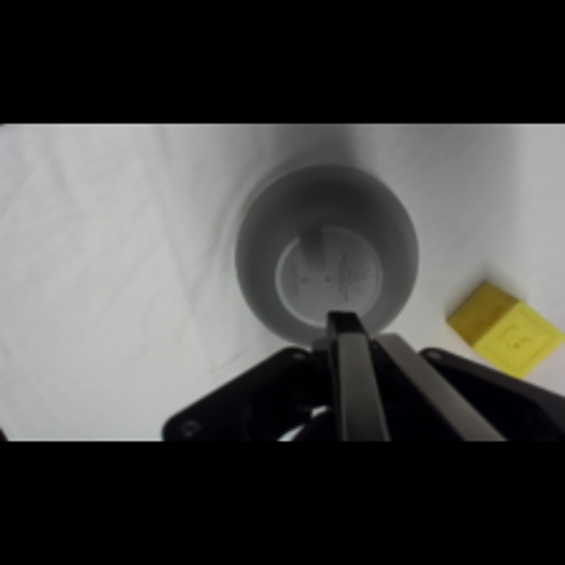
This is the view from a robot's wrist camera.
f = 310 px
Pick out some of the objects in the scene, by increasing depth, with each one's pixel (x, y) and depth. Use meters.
- gray plastic cup: [319, 240], 0.238 m
- yellow block: [513, 336], 0.261 m

